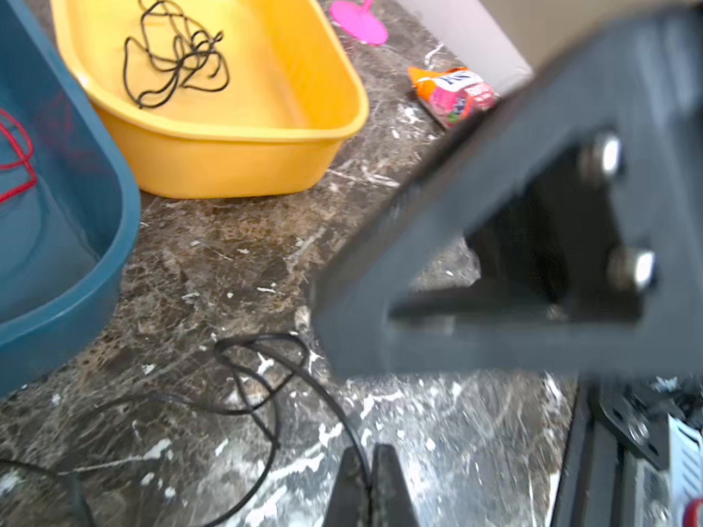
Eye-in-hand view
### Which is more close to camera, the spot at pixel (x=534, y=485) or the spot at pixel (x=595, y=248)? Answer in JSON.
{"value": "spot at pixel (x=595, y=248)"}

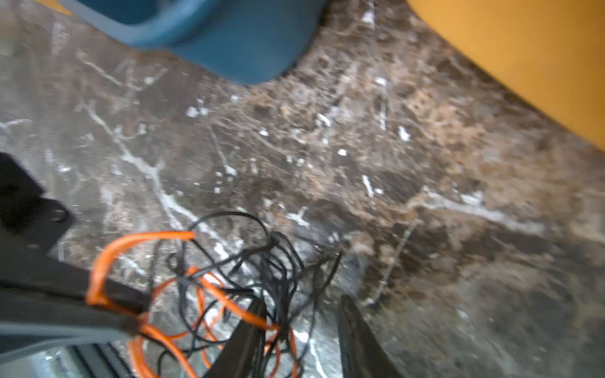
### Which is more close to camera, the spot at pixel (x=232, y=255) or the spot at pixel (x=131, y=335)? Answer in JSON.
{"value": "spot at pixel (x=131, y=335)"}

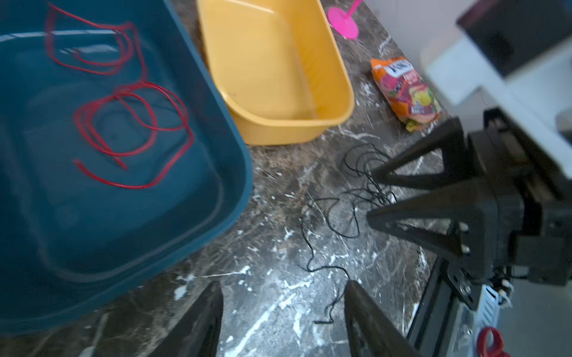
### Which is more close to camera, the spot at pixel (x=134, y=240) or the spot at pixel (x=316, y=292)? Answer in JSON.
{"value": "spot at pixel (x=134, y=240)"}

